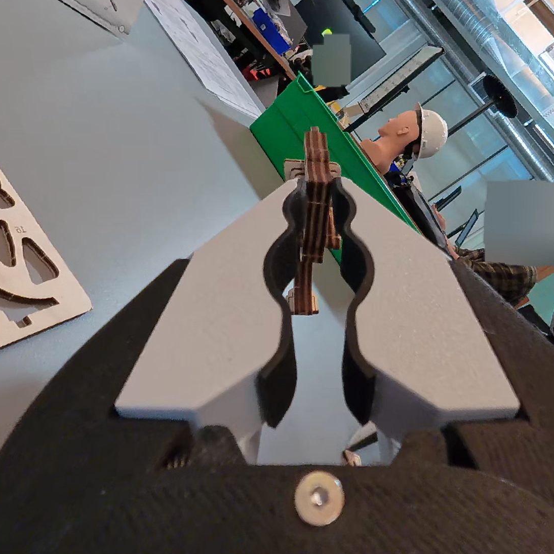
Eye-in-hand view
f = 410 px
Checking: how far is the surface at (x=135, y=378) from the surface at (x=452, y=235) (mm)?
About 3737 mm.
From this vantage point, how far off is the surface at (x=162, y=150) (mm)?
About 292 mm.
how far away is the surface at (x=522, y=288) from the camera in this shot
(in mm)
About 1563 mm.
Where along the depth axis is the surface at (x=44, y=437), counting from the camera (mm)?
About 69 mm.
